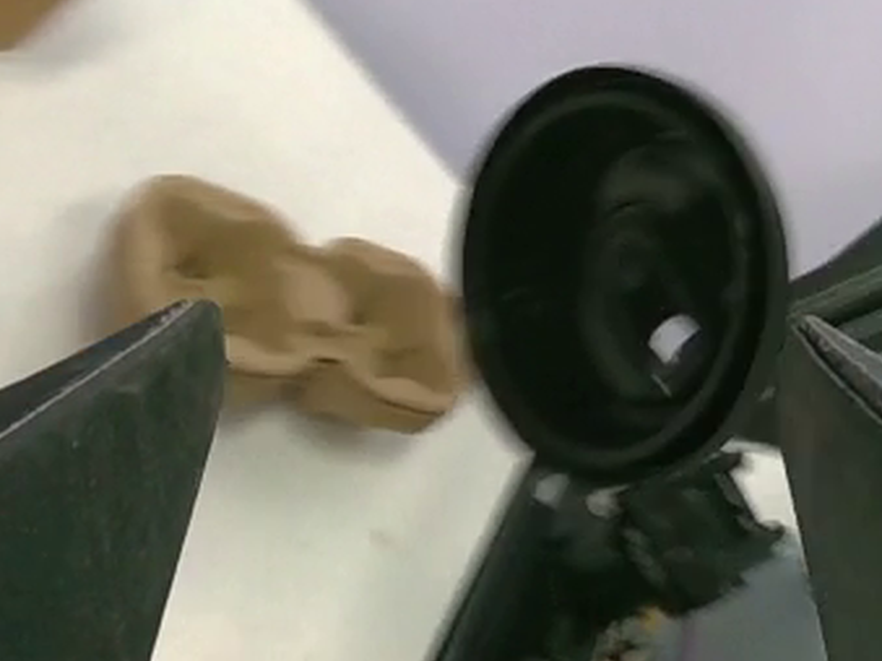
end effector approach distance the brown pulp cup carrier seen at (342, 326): 21cm.
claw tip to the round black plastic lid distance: 8cm.
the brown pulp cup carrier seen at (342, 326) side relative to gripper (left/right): Left.
